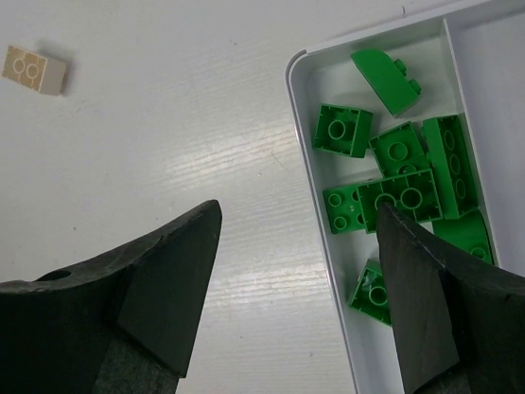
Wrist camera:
Prompt: Swinging the camera right or left: which one points it more away from the white tray seen at [509, 58]?
(A) left (B) right
Response: (A) left

Prompt: Which way does the small dark green lego seen at [343, 126] travel if it's shoved inward, toward the photo's middle, left or right?
(A) left (B) right
Response: (A) left

